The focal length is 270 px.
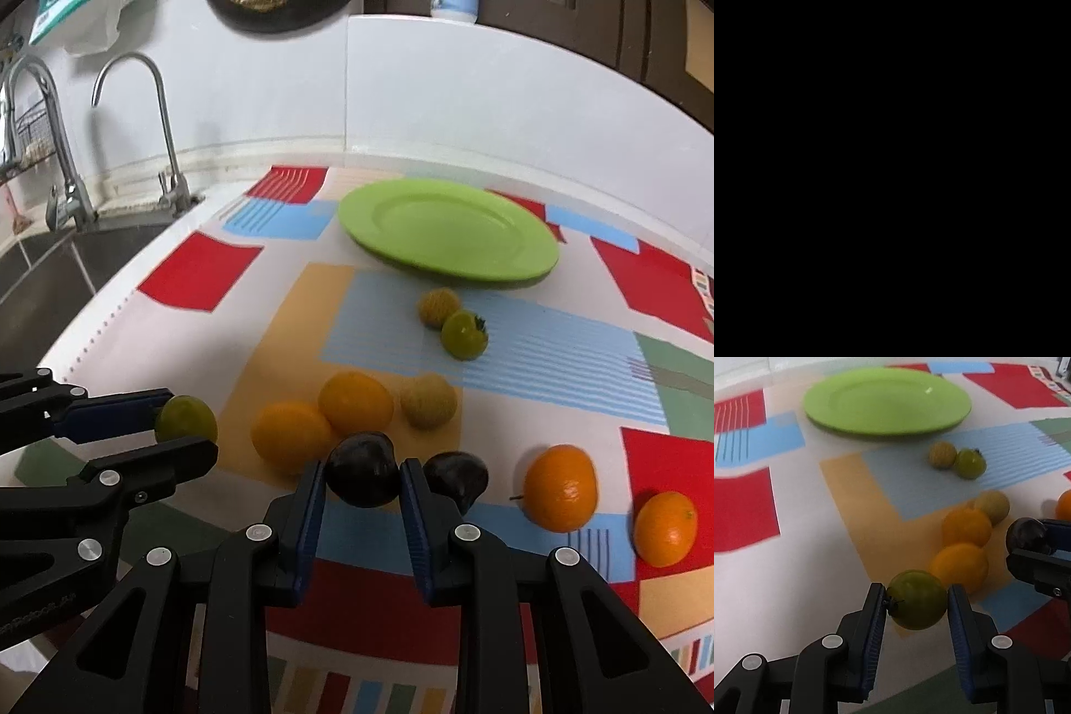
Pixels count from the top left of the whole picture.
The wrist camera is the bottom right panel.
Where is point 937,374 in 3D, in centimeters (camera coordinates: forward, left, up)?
(41.8, -7.6, 28.7)

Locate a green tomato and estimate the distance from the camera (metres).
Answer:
(918, 599), 0.108 metres

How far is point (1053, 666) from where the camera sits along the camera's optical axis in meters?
0.063

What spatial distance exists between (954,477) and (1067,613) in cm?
15.3

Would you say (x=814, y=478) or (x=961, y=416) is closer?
(x=814, y=478)

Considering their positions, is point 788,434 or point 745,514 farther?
point 788,434

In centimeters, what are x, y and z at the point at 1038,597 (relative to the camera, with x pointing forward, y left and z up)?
(16.6, -10.1, -4.5)

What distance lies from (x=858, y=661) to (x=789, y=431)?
0.291 m

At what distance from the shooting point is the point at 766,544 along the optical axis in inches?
7.44

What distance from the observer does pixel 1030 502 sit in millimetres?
225

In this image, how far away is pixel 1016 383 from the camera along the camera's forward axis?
1.432ft

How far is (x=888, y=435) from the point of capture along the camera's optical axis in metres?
0.257

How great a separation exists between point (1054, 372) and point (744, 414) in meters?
0.745

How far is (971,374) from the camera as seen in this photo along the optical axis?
0.438 metres

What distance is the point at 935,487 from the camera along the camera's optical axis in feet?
0.761

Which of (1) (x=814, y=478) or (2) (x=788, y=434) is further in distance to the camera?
(2) (x=788, y=434)

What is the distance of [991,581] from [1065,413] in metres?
0.397

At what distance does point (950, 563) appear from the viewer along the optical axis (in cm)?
15.3
